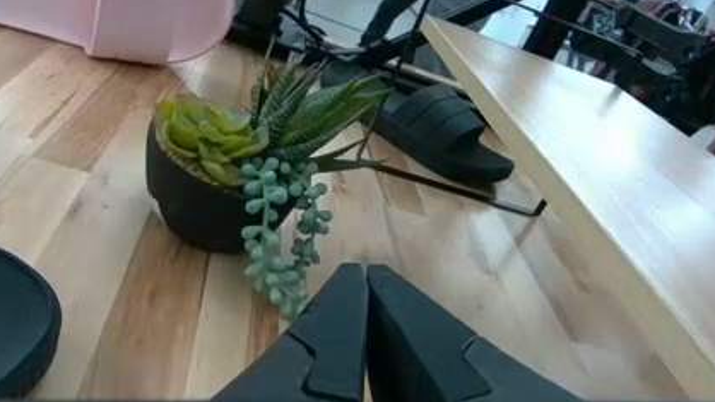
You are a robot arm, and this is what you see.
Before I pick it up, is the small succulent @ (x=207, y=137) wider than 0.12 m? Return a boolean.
false
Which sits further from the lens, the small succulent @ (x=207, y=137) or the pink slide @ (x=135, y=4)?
pink slide
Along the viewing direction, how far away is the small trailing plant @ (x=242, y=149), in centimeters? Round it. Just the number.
31
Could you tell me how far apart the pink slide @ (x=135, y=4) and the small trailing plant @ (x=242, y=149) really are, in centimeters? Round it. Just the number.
26
